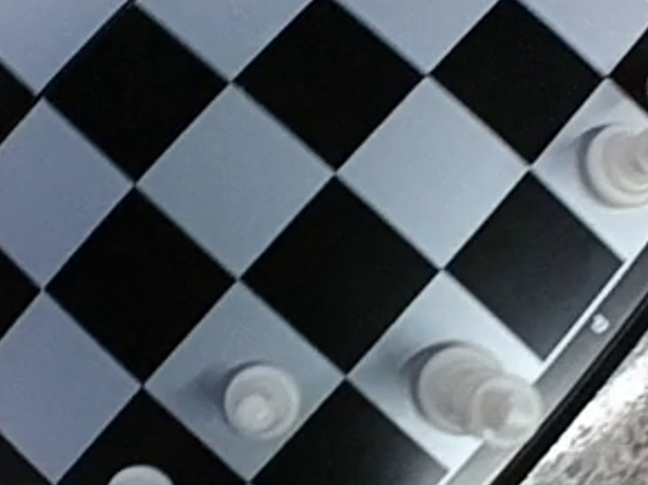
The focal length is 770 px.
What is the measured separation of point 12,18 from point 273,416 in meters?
0.113

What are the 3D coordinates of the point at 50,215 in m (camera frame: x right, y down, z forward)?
(-0.062, -0.007, 0.166)

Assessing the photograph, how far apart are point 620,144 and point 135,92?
0.110 m

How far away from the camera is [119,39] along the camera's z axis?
6.72 inches

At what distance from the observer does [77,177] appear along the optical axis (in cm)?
16.7

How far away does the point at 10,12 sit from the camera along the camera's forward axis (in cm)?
17.1

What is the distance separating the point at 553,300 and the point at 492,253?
1.8cm

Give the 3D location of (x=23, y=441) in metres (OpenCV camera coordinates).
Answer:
(-0.068, 0.044, 0.160)

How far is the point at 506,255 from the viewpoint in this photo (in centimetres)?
16.8

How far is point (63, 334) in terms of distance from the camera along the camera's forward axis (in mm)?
163

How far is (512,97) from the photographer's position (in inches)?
6.79

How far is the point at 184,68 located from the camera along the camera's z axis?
17.0cm

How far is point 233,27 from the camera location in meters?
0.172

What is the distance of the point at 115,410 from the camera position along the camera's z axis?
0.162 m

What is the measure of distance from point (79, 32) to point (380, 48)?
0.232 ft

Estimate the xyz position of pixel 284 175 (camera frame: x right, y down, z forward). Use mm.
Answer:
(-9, -15, 168)

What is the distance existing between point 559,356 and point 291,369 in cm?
6.0
